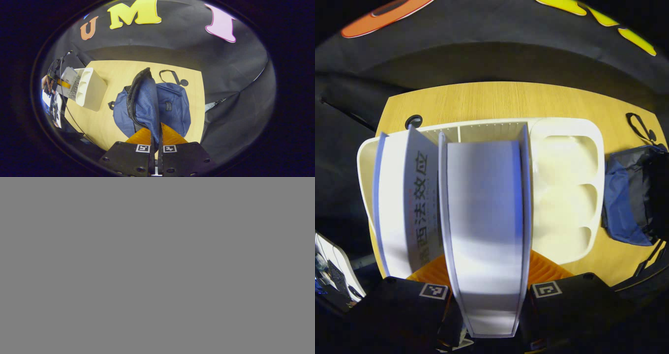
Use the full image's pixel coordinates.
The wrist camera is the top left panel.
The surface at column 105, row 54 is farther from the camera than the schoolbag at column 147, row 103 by 411 millimeters.
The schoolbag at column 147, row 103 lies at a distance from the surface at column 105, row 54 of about 747 millimeters.
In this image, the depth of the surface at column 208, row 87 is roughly 620 millimeters.
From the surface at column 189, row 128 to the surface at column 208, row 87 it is 474 millimeters.
